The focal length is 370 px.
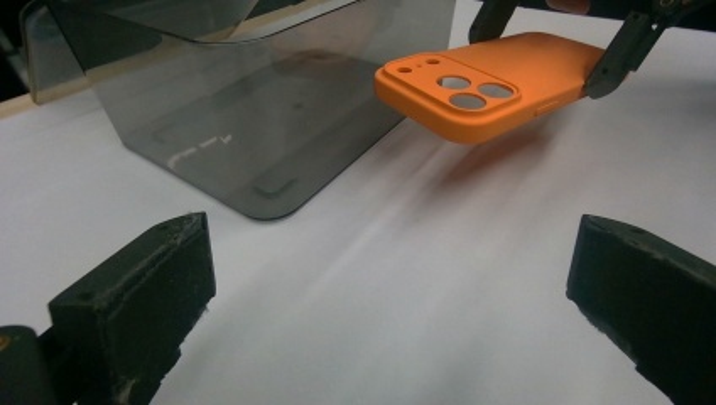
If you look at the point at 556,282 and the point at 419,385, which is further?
the point at 556,282

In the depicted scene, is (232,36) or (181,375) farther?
(232,36)

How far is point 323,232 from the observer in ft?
0.673

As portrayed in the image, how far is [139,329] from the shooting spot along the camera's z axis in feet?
0.200

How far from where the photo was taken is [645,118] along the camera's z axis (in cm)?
28.9

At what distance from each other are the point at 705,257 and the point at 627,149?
0.321 ft

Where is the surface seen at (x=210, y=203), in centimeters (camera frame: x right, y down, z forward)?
(-8.9, 0.0, 22.1)

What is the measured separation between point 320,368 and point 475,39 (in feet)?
0.712

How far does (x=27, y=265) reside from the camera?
0.188 metres

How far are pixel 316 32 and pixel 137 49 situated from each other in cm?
8.4

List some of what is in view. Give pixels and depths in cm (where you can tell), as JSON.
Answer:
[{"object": "case", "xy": [493, 83], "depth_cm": 18.4}, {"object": "clear box", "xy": [254, 118]}]

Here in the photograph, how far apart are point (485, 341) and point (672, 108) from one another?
0.284 meters

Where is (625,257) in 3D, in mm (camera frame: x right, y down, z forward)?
(53, 11, 72)

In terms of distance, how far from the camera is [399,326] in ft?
0.538

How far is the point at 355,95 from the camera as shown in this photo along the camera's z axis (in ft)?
0.709

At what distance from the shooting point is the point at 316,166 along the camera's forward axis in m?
0.213

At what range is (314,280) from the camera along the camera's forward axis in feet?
0.597
